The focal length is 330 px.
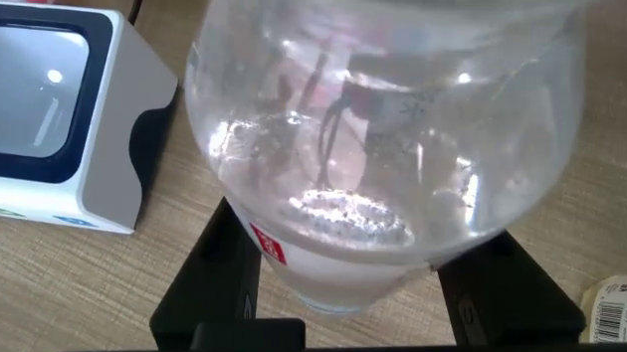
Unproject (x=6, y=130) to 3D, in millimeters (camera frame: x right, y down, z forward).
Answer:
(-138, -20, 144)

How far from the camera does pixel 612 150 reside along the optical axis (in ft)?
0.619

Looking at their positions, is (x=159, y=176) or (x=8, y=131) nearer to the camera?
(x=8, y=131)

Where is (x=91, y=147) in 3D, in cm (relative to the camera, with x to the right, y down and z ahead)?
(-10.3, -1.3, 14.9)

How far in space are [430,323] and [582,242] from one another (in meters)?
0.094

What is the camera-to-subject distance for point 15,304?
0.175 metres

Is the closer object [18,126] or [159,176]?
[18,126]

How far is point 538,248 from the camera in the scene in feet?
0.570

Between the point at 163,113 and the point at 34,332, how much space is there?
13.6 cm

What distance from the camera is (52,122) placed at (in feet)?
0.475

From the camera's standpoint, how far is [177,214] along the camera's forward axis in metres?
0.187

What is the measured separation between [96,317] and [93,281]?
19 millimetres

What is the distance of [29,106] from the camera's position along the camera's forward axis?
146 mm

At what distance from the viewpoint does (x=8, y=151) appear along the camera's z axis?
0.142 m

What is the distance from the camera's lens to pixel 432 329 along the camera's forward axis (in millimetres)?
164

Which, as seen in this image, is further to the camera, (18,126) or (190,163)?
(190,163)

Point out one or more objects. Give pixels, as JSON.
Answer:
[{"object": "bottle", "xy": [382, 146]}]

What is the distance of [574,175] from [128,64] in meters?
0.252
